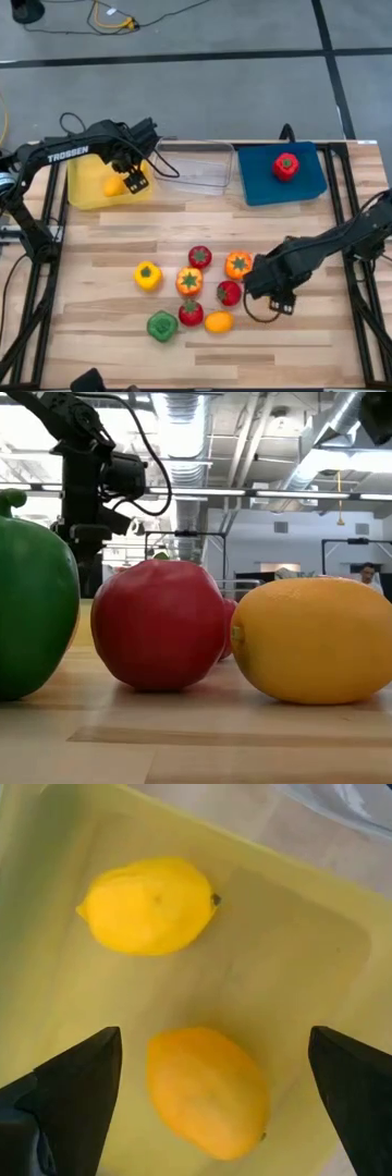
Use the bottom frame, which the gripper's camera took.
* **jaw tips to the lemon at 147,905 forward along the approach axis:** 6.5 centimetres.
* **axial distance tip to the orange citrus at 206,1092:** 4.6 centimetres.
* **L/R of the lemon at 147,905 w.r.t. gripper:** Left.
